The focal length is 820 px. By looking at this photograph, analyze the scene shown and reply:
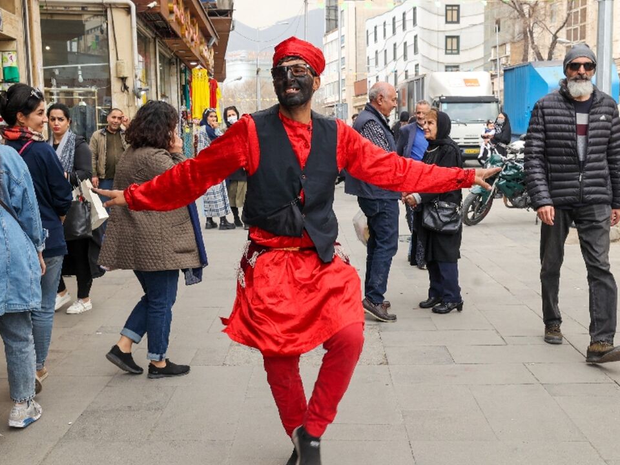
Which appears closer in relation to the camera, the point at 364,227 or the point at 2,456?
the point at 2,456

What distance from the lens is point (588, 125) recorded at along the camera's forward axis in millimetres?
5228

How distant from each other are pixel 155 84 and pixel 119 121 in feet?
32.3

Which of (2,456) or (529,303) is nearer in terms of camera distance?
(2,456)

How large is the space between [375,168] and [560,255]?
98.3 inches

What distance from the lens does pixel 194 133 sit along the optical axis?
73.6 ft

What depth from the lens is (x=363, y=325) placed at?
133 inches

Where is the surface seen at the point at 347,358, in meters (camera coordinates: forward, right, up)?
(3.36, 0.16, -0.52)

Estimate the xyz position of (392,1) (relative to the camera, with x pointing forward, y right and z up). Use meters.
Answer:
(23.14, 2.35, 6.55)

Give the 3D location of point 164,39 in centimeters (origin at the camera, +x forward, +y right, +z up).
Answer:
(1803, -320, 426)

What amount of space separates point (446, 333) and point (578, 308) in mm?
1444

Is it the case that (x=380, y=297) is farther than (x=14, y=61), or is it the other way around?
(x=14, y=61)

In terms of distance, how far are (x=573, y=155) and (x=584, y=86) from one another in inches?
17.6

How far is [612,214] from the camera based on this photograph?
533 centimetres

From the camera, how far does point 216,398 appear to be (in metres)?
4.63

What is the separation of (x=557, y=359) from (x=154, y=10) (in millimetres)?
10919

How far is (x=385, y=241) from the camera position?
6559 millimetres

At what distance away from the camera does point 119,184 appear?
195 inches

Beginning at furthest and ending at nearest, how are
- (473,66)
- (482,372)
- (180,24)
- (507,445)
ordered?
(473,66) > (180,24) > (482,372) > (507,445)

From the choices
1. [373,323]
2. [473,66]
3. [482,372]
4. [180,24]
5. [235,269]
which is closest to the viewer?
[482,372]

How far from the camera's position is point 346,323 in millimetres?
3340

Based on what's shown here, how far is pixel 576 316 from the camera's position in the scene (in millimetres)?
6513

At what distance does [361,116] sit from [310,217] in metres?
3.51
